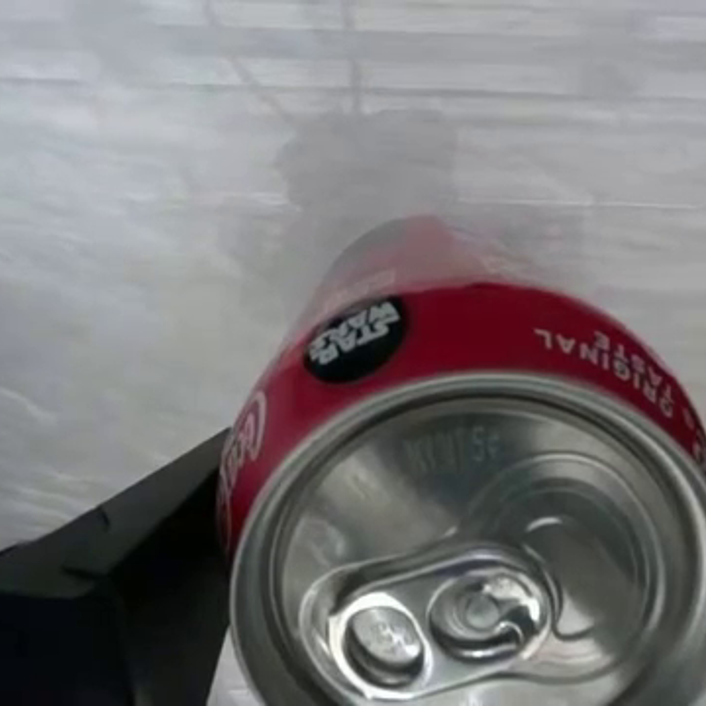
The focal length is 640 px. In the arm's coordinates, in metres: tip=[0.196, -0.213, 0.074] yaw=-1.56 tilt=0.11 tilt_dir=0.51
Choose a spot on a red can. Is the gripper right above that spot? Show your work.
Red can: pixel (477, 520)
Where the gripper would land: (465, 463)
Error right in the picture ≈ 0.000 m
Error up in the picture ≈ 0.011 m, after correcting for the viewing angle (in raw pixels, the point is below the landing spot)
Picture right, in the arm's axes = (cos(yaw), sin(yaw)) = (cos(-1.56), sin(-1.56)) = (0.011, -1.000)
Picture up, in the arm's axes = (-sin(yaw), cos(yaw)) = (1.000, 0.011)
Move = error right * picture right + error up * picture up = 0.000 * (0.011, -1.000) + 0.011 * (1.000, 0.011) = (0.011, 0.000) m
Goal = tip + move = (0.196, -0.213) + (0.011, 0.000) = (0.207, -0.213) m
Distance to move = sqrt(0.011^2 + 0.000^2) = 0.011 m
Lined up (within 0.02 m)? 0.011 < 0.02, so yes
